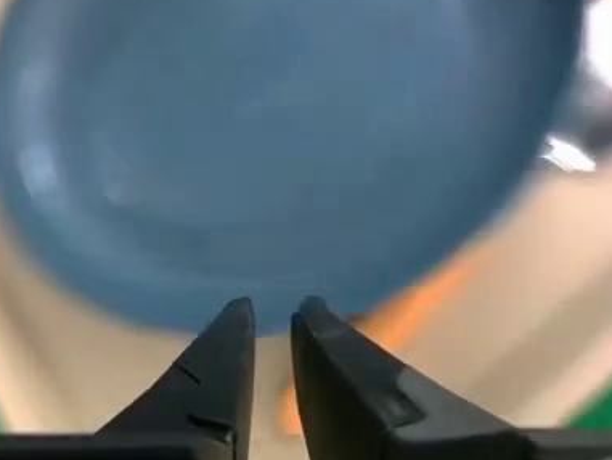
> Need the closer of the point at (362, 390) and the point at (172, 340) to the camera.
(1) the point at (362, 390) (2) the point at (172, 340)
1
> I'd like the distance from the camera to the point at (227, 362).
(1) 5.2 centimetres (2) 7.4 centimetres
2
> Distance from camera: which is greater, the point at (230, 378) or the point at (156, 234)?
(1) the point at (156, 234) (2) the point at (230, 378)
1
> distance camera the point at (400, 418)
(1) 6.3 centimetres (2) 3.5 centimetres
1
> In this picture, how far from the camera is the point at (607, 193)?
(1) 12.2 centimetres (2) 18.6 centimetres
2
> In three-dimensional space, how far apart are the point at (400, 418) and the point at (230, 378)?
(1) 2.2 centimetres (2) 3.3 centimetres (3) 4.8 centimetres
1
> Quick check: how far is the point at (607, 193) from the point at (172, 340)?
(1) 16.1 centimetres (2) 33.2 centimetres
1
